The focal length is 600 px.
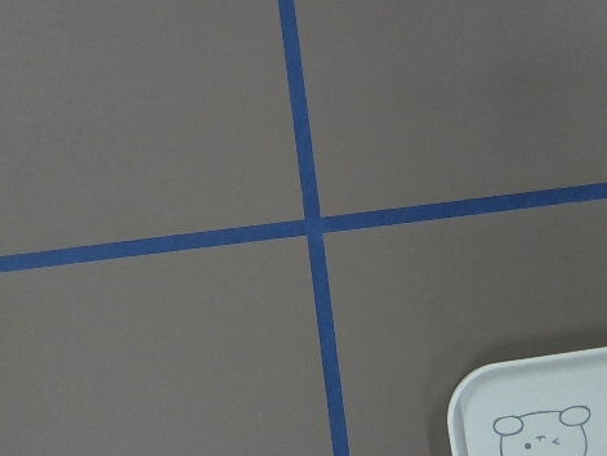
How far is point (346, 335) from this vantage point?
14.63 inches

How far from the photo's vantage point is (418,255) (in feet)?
1.22

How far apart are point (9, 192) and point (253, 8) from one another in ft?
0.63

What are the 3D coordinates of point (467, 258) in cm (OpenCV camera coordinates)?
(10.2, 1.9, 37.2)

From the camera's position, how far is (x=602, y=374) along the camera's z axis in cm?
36.5

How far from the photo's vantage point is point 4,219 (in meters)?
0.38

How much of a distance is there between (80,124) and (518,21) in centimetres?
28.3

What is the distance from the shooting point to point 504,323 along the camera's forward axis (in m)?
0.37

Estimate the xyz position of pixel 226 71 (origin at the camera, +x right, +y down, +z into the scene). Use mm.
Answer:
(-48, -98, 379)

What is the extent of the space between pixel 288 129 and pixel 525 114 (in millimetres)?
149

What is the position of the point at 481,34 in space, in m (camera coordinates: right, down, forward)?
(0.112, -0.122, 0.377)

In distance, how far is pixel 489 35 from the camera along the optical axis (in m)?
0.38

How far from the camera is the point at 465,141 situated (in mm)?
375

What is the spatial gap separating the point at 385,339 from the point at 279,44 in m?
0.20

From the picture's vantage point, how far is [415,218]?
37.4 centimetres

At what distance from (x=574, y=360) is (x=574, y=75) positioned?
0.18 metres

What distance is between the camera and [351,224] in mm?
374
